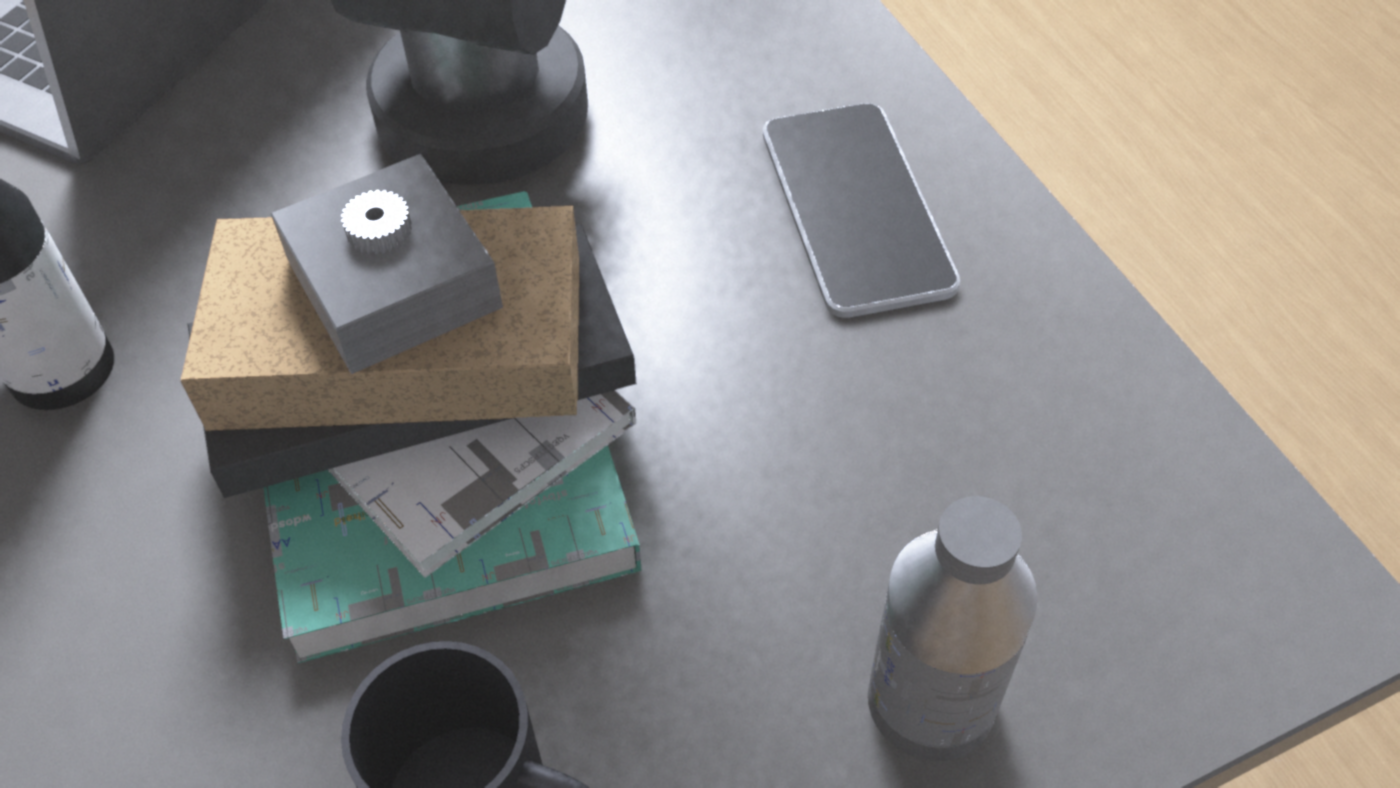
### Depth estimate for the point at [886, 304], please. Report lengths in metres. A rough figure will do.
0.75 m

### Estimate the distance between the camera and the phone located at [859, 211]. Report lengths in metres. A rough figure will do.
0.79 m

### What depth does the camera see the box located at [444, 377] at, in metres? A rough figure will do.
0.61 m

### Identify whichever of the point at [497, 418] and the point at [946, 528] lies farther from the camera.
the point at [497, 418]

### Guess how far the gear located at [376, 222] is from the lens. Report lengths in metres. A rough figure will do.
0.61 m

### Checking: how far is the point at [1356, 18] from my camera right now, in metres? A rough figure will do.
2.29 m

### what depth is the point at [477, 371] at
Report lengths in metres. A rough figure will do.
0.61 m

